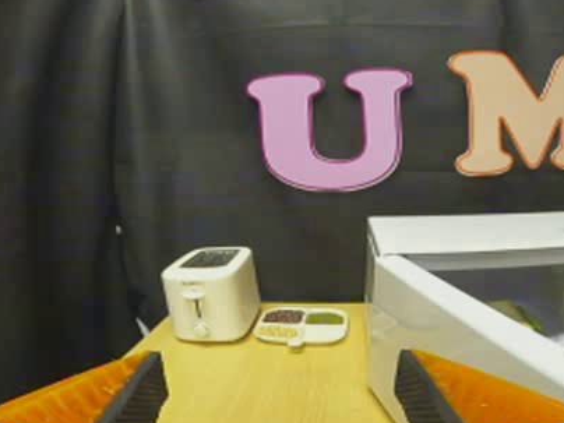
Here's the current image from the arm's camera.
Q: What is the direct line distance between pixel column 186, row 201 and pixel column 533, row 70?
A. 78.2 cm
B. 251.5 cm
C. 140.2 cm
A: A. 78.2 cm
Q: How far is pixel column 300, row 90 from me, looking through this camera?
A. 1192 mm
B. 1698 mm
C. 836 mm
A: C. 836 mm
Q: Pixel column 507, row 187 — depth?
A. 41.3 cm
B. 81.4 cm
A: B. 81.4 cm
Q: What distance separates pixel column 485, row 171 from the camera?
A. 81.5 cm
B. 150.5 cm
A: A. 81.5 cm
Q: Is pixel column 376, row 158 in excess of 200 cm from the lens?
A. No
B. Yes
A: A. No
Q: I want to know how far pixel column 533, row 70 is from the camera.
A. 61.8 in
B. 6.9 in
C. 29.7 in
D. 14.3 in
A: C. 29.7 in
